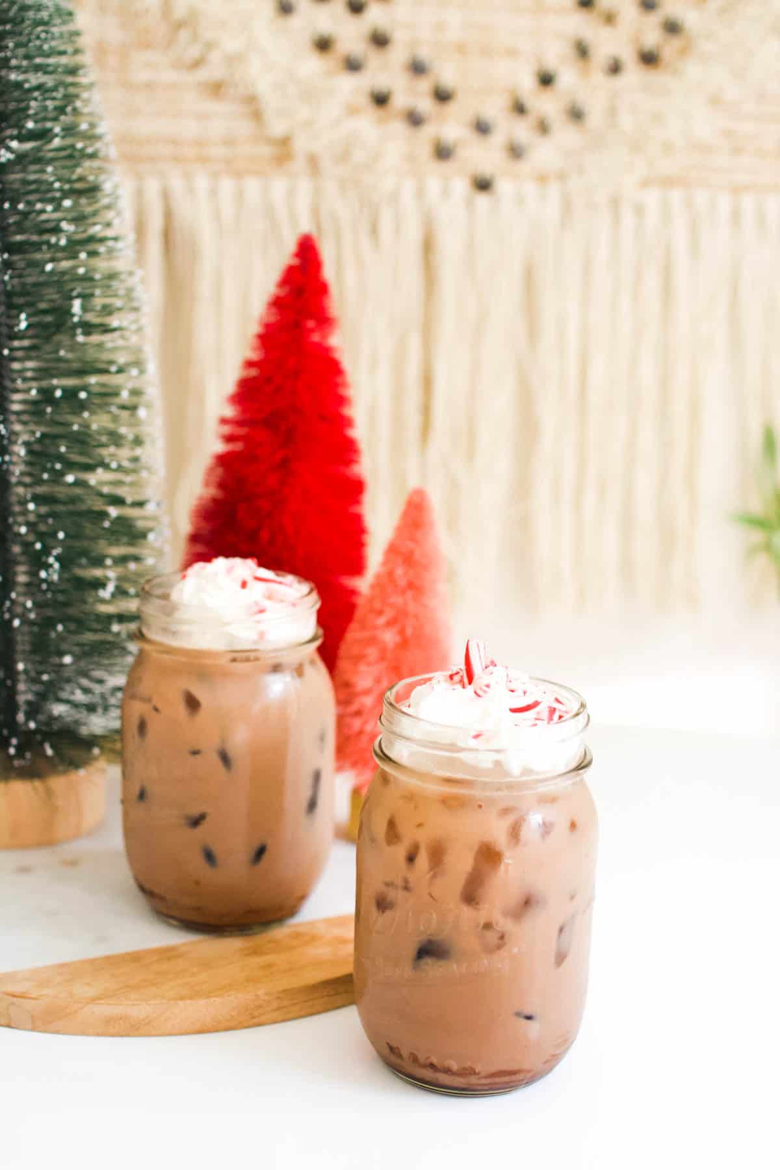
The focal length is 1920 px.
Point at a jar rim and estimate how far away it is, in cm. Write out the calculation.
Pixel: (474, 756)
Opposite edges: (380, 732), (584, 744)
Size in pixels = √((584 − 380)² + (744 − 732)²) = 204 px
Physical size ≈ 6.9 cm
Depth = focal length × physical size / size in pixels = 1920 × 6.9 / 204 = 64.9 cm
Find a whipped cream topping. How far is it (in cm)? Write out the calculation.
Pixel: (493, 717)
Opposite edges: (383, 717), (584, 729)
Size in pixels = √((584 − 383)² + (729 − 717)²) = 201 px
Physical size ≈ 6.9 cm
Depth = focal length × physical size / size in pixels = 1920 × 6.9 / 201 = 65.9 cm
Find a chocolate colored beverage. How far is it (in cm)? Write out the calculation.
Pixel: (474, 877)
Opposite edges: (463, 1092), (481, 646)
Size in pixels = √((481 − 463)² + (1092 − 646)²) = 446 px
Physical size ≈ 15.1 cm
Depth = focal length × physical size / size in pixels = 1920 × 15.1 / 446 = 65.0 cm
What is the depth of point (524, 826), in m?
0.642
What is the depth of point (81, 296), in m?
0.860
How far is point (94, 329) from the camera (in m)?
0.867
